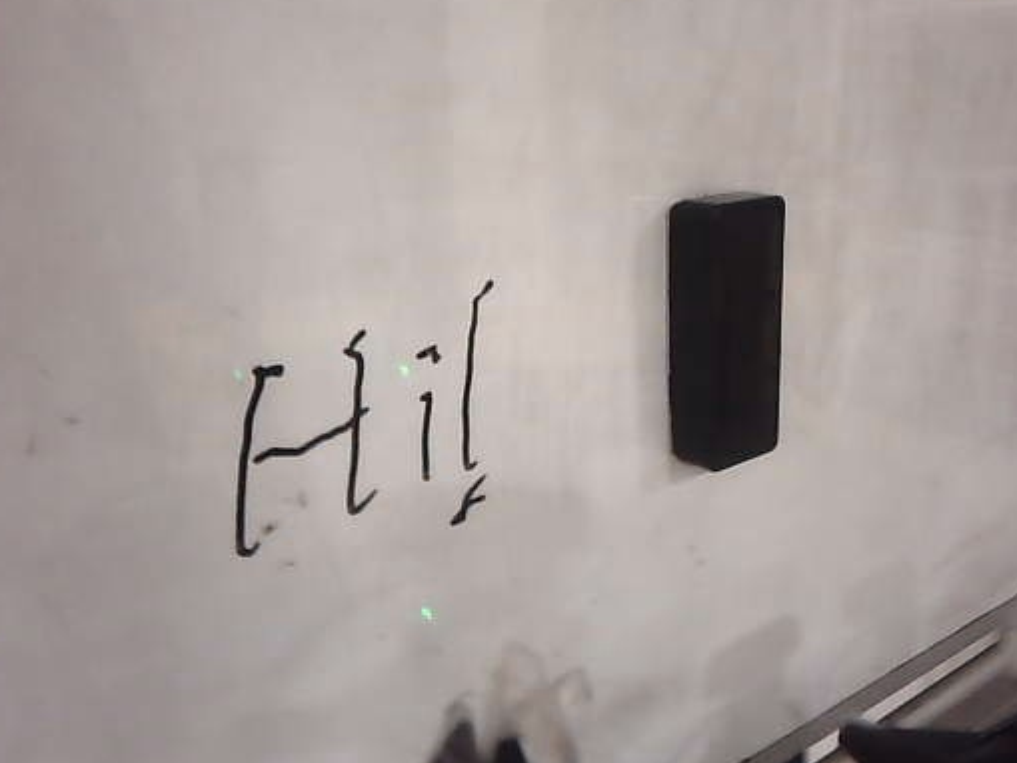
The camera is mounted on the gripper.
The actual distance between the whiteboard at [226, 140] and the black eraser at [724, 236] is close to 8 inches.
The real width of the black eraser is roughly 2 inches.
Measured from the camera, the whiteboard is 11 inches away.
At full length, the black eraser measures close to 5 inches.
